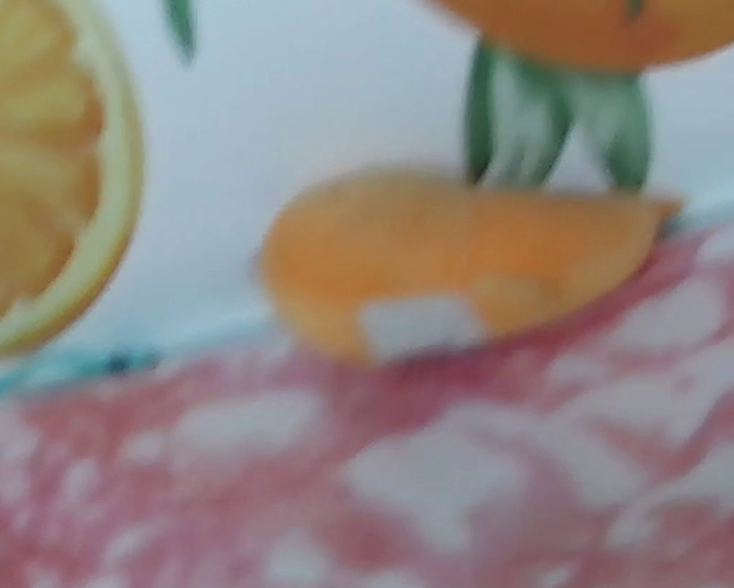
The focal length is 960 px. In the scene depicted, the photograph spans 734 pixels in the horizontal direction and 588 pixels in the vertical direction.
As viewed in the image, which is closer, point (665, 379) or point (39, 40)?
point (665, 379)

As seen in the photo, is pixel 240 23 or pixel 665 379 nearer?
pixel 665 379

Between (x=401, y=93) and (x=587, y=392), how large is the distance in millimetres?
178

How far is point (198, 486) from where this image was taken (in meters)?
0.475

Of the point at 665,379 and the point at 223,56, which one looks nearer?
the point at 665,379

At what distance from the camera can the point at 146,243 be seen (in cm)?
55.3

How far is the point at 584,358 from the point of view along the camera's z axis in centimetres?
45.0

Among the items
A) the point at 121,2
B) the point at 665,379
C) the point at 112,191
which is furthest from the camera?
the point at 112,191

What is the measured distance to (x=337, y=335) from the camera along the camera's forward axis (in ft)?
1.461

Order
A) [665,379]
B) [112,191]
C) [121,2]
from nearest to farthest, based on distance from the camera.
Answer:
1. [665,379]
2. [121,2]
3. [112,191]

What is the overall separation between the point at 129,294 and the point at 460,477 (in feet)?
0.848

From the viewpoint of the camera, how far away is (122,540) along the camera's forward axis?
46.3cm

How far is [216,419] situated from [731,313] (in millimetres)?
277

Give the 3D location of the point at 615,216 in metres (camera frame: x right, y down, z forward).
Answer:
(0.124, -0.039, 0.459)

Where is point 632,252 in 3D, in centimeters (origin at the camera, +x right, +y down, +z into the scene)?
(13.4, -2.2, 46.2)

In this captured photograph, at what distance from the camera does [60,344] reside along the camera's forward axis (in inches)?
23.93

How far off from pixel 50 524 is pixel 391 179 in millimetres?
260

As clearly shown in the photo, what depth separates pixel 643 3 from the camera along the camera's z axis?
0.446 meters

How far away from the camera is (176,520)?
1.516ft

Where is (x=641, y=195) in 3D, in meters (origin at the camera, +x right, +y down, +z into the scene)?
(0.145, -0.052, 0.481)

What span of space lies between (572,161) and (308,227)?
157 mm

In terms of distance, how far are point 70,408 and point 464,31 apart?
1.067 feet

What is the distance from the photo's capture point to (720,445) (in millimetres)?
384
